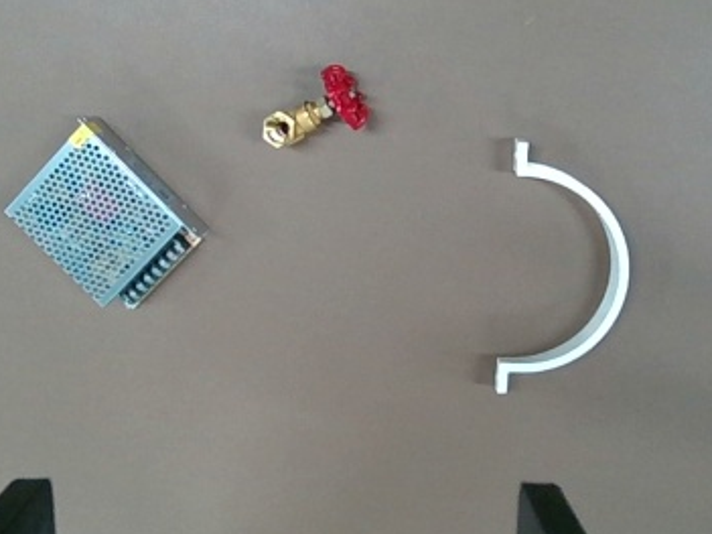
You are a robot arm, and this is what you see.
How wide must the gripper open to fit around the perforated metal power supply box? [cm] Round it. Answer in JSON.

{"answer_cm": 12}

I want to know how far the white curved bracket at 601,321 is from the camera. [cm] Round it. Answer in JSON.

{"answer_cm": 60}

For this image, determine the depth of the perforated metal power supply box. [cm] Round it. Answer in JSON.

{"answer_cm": 62}

